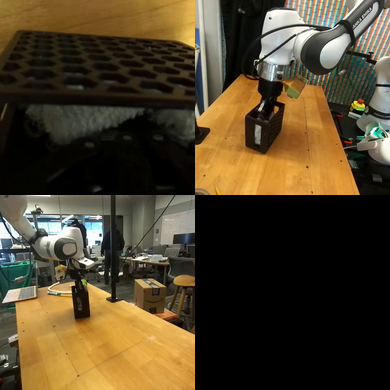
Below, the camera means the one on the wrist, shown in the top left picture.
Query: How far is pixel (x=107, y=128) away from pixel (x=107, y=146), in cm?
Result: 2.4 cm
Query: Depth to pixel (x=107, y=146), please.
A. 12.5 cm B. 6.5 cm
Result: A
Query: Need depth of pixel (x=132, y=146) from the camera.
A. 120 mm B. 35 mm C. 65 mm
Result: A
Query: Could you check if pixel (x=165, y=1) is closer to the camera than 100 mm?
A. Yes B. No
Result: B
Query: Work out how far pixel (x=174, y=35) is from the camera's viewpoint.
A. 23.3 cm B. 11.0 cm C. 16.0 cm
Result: A
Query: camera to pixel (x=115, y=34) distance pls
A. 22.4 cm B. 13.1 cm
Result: A
